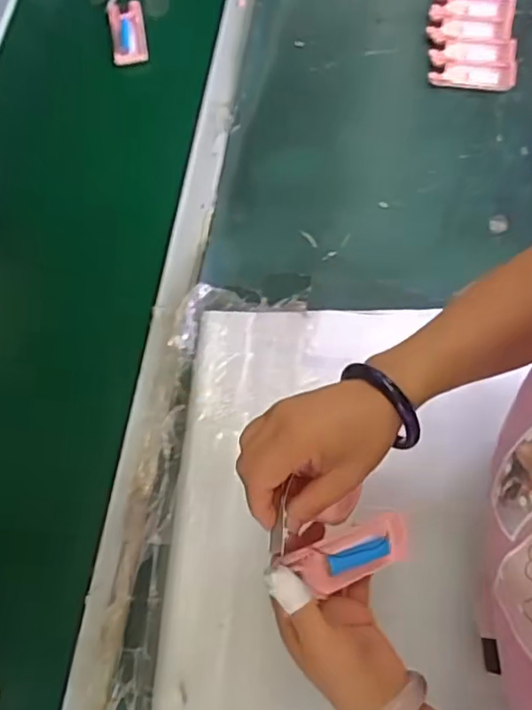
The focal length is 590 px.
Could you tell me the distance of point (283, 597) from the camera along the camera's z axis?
365mm

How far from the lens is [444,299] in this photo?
66.9cm

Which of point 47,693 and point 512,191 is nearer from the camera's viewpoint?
point 512,191

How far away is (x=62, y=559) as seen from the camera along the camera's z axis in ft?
3.291

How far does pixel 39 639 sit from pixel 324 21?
1.008 m

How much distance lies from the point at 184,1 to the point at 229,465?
0.724 m

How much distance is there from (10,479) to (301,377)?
0.636m

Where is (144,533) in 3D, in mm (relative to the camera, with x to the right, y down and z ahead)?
(-121, 179, 581)

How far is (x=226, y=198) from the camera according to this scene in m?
0.756

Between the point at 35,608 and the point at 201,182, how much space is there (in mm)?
716

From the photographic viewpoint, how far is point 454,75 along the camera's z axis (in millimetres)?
798

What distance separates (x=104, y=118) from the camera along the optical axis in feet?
2.959

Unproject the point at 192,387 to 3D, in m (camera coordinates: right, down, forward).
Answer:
(-0.077, 0.037, 0.635)

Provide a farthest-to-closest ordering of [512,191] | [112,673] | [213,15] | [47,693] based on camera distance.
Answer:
[213,15] → [47,693] → [512,191] → [112,673]

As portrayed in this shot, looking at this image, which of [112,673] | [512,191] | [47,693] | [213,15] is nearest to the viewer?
[112,673]

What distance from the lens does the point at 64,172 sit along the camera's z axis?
927 millimetres

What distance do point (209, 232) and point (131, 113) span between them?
0.286m

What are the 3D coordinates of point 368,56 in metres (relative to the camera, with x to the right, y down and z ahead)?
(0.139, -0.394, 0.825)

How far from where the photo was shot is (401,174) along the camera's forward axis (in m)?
0.753

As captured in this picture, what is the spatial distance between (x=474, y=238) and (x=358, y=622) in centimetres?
47.2

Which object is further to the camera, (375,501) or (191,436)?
(191,436)

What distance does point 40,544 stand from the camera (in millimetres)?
997

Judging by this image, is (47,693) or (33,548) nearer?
(47,693)
